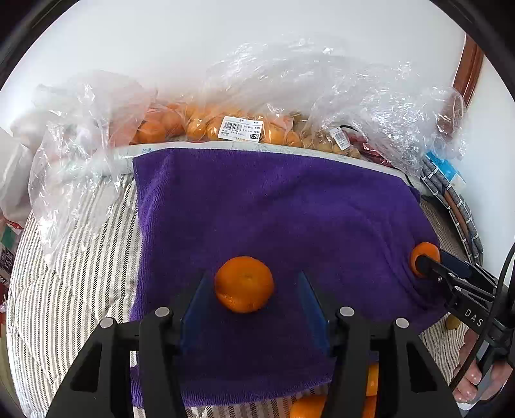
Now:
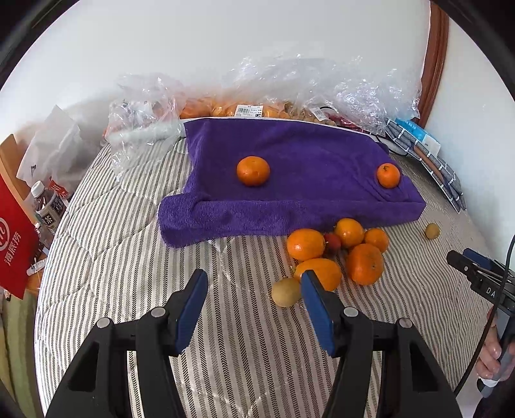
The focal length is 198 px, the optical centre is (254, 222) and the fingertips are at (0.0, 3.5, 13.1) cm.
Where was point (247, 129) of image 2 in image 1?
[236, 170]
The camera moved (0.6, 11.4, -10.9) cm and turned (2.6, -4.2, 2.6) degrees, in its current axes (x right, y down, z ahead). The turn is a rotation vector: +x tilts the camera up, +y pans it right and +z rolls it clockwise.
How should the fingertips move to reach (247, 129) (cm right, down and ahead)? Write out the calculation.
In image 1: (236, 170)
Lens distortion: too large to triangulate
Estimated depth: about 30.6 cm
Right of the camera: about -1.2 cm
Down from the camera: about -15.7 cm
Offset = (right, down, depth) - fingertips = (-1.2, -15.7, 30.6) - (0.0, 3.5, 13.1) = (-1.2, -19.2, 17.5) cm
Is that point where the fingertips would close? no
